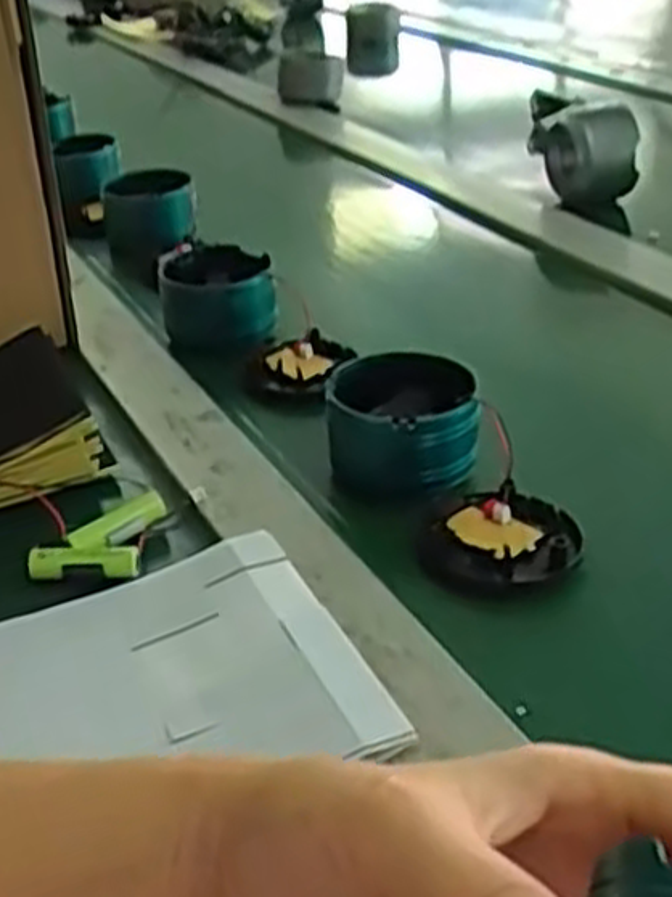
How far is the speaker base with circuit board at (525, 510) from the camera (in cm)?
49.9
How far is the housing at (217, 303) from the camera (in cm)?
72.8
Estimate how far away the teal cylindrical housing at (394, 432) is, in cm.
56.1
